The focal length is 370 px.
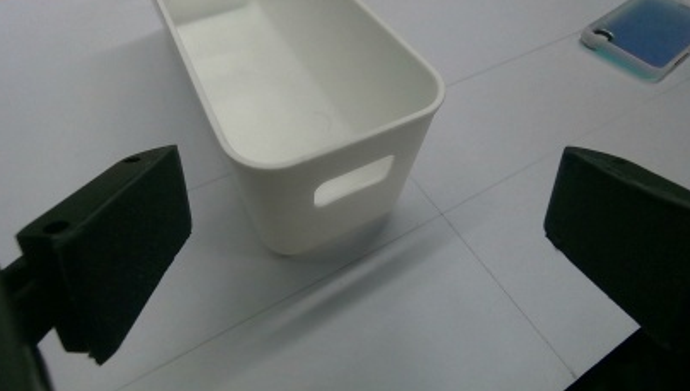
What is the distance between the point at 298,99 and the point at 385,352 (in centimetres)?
18.7

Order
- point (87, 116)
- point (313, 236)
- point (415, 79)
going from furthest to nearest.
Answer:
1. point (87, 116)
2. point (313, 236)
3. point (415, 79)

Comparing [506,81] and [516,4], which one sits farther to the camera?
[516,4]

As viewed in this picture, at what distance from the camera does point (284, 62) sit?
304 mm

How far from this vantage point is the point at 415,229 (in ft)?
0.74

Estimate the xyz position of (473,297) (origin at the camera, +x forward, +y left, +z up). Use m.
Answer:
(0.204, -0.071, -0.056)

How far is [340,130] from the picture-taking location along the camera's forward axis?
0.868ft

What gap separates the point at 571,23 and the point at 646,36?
0.222 ft

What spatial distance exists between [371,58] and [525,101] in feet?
0.51

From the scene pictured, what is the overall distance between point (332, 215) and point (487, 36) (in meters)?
0.26

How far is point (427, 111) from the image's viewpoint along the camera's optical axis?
150 millimetres

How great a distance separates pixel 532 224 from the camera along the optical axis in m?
0.23

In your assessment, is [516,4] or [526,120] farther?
[516,4]

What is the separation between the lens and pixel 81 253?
58 mm

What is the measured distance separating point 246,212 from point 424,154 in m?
0.13

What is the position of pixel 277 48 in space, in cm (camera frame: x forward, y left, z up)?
(31.3, 5.7, 12.5)

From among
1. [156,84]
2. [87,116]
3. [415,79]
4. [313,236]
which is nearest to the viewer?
[415,79]

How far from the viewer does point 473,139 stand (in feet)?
0.88

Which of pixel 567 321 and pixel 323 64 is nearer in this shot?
pixel 567 321

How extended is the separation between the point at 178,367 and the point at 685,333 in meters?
0.19

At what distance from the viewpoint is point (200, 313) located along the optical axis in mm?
194

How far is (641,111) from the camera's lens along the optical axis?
291mm

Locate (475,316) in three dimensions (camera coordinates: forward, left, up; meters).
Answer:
(0.199, -0.070, -0.065)
